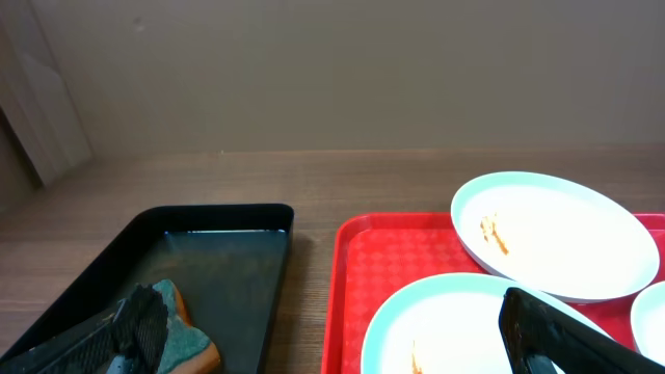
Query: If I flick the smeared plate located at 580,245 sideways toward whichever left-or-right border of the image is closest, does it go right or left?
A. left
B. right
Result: B
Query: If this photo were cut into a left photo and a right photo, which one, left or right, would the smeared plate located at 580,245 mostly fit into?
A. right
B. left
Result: A
